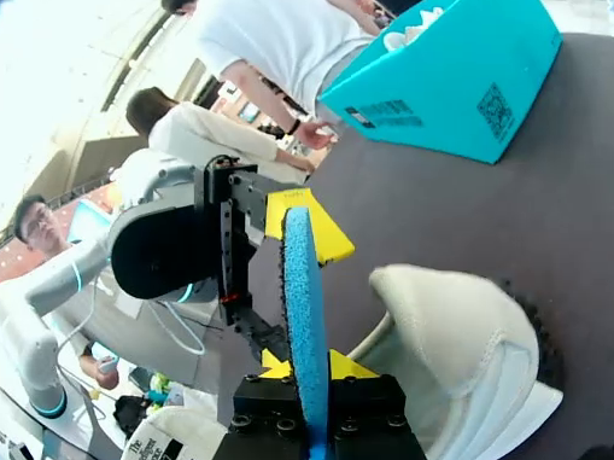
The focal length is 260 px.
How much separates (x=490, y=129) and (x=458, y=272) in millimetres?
136

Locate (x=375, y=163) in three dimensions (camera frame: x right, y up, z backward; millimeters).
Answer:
(119, 119, -425)

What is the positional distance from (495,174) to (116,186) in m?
5.58

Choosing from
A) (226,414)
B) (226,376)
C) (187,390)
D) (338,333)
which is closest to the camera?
(338,333)

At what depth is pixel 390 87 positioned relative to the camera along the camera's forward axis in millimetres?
227

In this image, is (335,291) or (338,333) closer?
(338,333)

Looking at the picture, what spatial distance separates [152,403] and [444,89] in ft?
8.21

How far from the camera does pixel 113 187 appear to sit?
12.961 feet

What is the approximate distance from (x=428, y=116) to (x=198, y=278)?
0.876 feet

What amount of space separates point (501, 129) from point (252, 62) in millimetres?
773

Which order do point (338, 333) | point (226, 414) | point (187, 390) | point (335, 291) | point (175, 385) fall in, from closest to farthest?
point (338, 333) → point (335, 291) → point (226, 414) → point (187, 390) → point (175, 385)

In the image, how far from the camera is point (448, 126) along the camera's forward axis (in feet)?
0.70

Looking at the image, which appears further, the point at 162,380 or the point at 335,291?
the point at 162,380

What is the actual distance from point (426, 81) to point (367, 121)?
0.23 meters

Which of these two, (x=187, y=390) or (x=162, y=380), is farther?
(x=162, y=380)

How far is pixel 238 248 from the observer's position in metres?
0.19

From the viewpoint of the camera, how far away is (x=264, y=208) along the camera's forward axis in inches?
4.78

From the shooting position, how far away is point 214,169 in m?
0.14

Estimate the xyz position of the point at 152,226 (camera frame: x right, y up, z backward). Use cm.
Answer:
(-10.4, 0.5, -15.0)

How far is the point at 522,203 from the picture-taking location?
15.0 cm

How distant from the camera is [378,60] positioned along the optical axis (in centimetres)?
19.4

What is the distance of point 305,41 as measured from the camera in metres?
0.64

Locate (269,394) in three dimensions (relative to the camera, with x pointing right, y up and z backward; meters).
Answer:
(-0.012, -0.047, -0.062)
